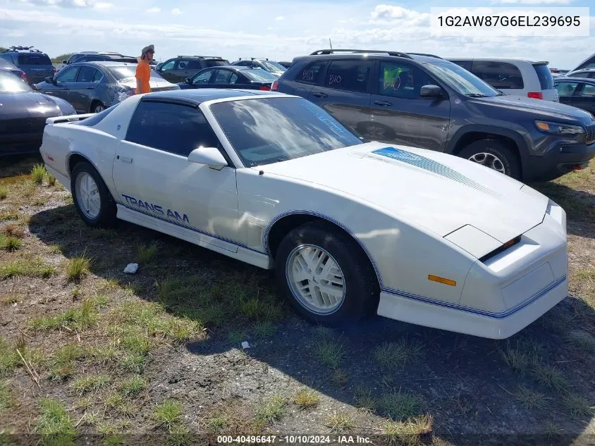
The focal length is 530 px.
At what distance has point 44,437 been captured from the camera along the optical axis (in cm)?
250

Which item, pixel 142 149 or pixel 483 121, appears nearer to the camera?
pixel 142 149

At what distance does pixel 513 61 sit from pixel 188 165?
7212 mm

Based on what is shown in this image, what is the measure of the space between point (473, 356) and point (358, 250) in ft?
3.07

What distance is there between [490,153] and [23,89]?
714 cm

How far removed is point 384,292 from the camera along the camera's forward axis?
305 centimetres

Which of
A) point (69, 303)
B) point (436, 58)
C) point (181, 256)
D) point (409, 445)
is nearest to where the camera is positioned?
point (409, 445)

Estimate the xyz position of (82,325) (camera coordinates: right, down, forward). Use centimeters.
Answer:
(-141, 67, 345)

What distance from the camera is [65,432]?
252 centimetres

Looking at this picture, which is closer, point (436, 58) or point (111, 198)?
point (111, 198)

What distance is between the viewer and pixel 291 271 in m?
3.48

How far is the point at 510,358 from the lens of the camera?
306 centimetres

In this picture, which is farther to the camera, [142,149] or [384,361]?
[142,149]

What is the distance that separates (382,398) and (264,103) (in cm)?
258

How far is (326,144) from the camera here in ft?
13.6

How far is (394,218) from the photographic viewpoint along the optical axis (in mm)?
2945

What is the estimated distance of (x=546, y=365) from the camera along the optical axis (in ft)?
9.95

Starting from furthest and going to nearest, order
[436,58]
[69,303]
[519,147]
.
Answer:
[436,58]
[519,147]
[69,303]

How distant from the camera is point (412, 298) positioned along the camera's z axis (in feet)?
9.71

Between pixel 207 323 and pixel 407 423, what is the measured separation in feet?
4.88

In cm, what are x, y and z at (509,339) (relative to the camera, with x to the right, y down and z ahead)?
(133, 73, 329)

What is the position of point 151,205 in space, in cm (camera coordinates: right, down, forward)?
(-120, -14, 432)

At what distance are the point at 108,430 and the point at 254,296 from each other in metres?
1.51
